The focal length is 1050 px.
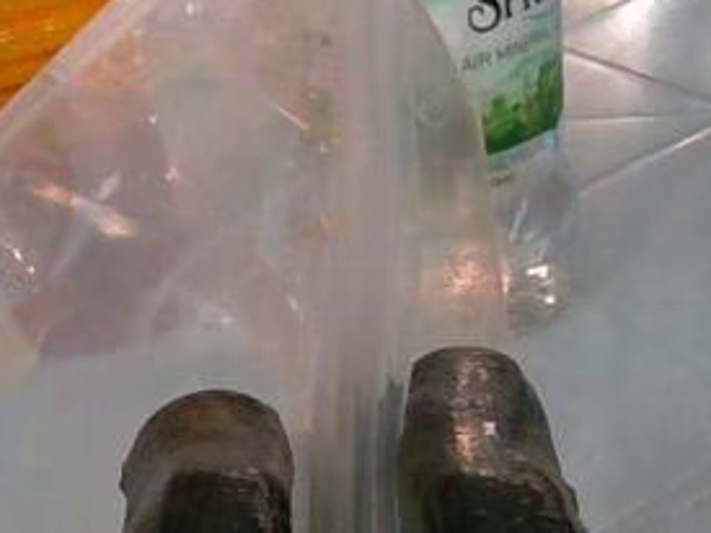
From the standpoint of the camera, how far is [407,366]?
4.07 inches

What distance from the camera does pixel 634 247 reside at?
10.62 inches

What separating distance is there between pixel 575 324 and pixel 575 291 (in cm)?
1.4

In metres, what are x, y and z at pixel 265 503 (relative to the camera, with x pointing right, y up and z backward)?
(-0.007, -0.017, -0.075)

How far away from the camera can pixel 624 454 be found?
0.202 meters

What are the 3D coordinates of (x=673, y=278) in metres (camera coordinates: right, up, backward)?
(0.074, -0.003, -0.256)

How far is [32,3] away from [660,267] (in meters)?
0.161

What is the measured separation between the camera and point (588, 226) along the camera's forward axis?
0.927 feet

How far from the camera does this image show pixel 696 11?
42.2 cm

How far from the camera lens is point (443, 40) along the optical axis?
0.688 feet

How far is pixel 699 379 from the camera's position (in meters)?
0.221

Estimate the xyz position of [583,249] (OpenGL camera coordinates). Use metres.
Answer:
(0.056, 0.004, -0.271)

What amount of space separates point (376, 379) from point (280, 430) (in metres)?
0.015

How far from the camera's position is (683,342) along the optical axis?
0.762ft

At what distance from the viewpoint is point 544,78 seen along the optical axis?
21.7 cm

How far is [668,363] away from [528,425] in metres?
0.147
